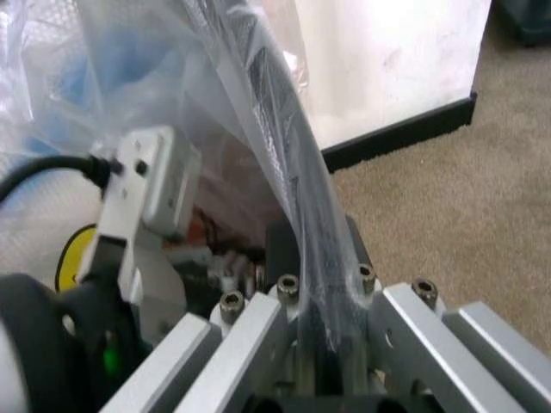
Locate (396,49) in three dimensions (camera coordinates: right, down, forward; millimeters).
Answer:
(219, -212, 490)

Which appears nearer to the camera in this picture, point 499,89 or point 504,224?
point 504,224

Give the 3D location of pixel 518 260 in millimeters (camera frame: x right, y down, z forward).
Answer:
(372, 57, 417)

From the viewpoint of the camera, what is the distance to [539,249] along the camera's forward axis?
41.9cm

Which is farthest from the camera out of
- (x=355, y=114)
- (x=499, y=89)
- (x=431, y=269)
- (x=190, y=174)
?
(x=499, y=89)

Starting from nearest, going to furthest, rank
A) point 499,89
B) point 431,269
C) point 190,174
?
point 190,174 < point 431,269 < point 499,89

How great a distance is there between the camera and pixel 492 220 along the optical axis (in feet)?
1.516

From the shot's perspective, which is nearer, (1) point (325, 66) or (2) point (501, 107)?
(1) point (325, 66)

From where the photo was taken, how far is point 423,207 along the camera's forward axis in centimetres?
50.7

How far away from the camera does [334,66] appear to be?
1.592 ft

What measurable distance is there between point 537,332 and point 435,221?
0.173m

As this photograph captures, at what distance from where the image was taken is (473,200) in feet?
1.614

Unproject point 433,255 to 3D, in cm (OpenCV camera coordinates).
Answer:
(26.3, 5.6, 45.3)

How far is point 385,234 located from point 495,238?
6.55 inches

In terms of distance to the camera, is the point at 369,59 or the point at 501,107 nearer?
the point at 369,59

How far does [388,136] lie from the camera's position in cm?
57.6

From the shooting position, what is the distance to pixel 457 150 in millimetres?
561

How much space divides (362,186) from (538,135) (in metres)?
0.344

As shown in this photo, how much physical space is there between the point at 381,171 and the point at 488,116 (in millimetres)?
257

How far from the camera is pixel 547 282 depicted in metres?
0.391

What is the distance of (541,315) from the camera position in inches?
14.63

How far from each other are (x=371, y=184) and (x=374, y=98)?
0.125m

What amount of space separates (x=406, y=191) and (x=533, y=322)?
234 millimetres
